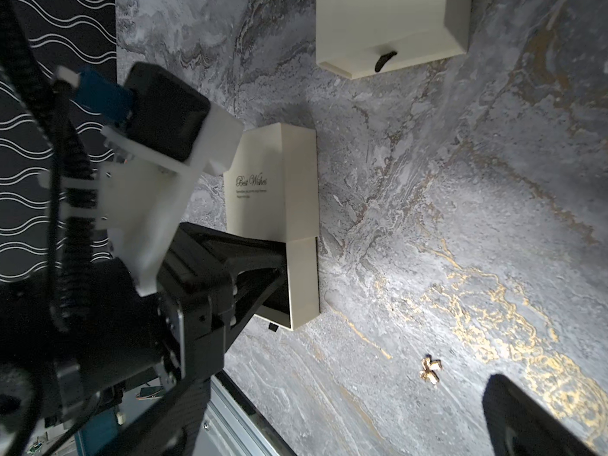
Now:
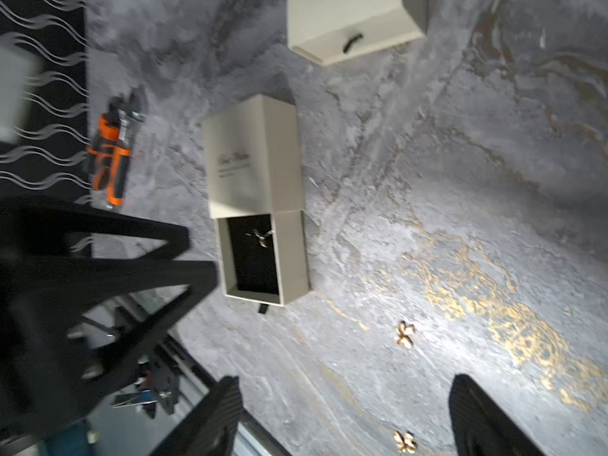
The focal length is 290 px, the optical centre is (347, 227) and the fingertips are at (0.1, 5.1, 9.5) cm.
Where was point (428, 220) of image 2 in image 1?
[461, 253]
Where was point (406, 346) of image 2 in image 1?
[432, 381]
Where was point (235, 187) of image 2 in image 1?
[250, 209]
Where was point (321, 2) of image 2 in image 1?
[353, 17]
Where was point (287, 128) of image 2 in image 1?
[305, 153]
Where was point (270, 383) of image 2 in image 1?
[288, 395]
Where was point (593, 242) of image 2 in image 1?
out of view
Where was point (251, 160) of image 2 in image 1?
[267, 186]
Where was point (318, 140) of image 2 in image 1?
[344, 157]
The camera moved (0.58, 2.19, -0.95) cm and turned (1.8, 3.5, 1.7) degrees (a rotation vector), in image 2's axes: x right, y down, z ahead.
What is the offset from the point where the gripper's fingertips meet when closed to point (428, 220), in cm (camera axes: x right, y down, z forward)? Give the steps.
Match in image 1: (461, 253)
Lens distortion: small
Without the rotation = (461, 253) rotated by (-1.8, -3.5, -1.7) degrees = (442, 258)
Shift in y = 258 - 220 = 38 px
Pixels from centre = 258 - 227 = 31 px
Depth = (focal length * move down - pixels from centre * move ahead) / shift = (290 * 2.19 - 31 * (-0.95)) / 38 = (635.1 - (-29.45)) / 38 = 664.55 / 38 = 17.5 cm
Right of the camera = (x - centre x) * depth / focal length = (428 - 347) * 17.5 / 290 = 4.9 cm
Down from the camera = (y - centre y) * depth / focal length = (220 - 227) * 17.5 / 290 = -0.4 cm
From the fingertips = (right, down, depth) - fingertips = (4.9, -0.4, 17.5) - (0.1, 5.1, 9.5) = (4.8, -5.5, 8.0) cm
Is that point where the fingertips would close? no
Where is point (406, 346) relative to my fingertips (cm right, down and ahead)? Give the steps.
Match in image 1: (432, 381)
Lens distortion: small
Without the rotation = (432, 381) rotated by (-1.8, -3.5, -1.7) degrees = (419, 388)
Shift in y = 388 - 346 = 42 px
Pixels from centre = 388 - 227 = 161 px
Depth = (focal length * move down - pixels from centre * move ahead) / shift = (290 * 2.19 - 161 * (-0.95)) / 42 = (635.1 - (-152.95)) / 42 = 788.05 / 42 = 18.8 cm
Right of the camera ≈ 3.9 cm
Down from the camera ≈ 7.2 cm
From the fingertips = (right, down, depth) - fingertips = (3.9, 7.2, 18.8) - (0.1, 5.1, 9.5) = (3.8, 2.1, 9.3) cm
Is that point where the fingertips would close? no
